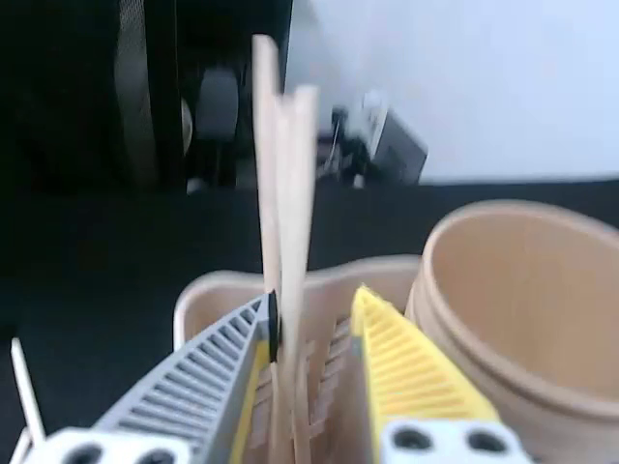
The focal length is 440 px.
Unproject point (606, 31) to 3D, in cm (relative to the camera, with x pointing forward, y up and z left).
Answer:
(69.1, 30.9, -48.9)

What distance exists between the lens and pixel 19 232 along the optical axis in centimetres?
37.1

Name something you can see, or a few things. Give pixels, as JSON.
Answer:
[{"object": "chopsticks", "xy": [282, 233]}]

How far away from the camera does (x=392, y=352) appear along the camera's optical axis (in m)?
0.104

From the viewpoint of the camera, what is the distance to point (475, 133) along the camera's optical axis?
98.8cm

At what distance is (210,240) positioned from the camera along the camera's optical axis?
0.388 metres

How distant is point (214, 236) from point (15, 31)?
0.252 metres

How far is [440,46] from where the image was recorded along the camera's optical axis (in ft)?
3.539

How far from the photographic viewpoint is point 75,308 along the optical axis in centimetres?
31.9

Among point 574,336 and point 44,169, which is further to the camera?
point 44,169

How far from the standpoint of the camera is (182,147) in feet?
1.861

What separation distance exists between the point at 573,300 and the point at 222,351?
0.125 m

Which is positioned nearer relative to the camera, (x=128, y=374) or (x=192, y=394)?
(x=192, y=394)

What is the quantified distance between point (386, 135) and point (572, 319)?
123.1 centimetres

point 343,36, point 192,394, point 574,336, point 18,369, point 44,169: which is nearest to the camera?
point 192,394

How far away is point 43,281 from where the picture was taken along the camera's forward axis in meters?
0.335

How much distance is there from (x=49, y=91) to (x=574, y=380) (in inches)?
19.16

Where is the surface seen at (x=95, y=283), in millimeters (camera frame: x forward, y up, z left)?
(338, -44, 156)
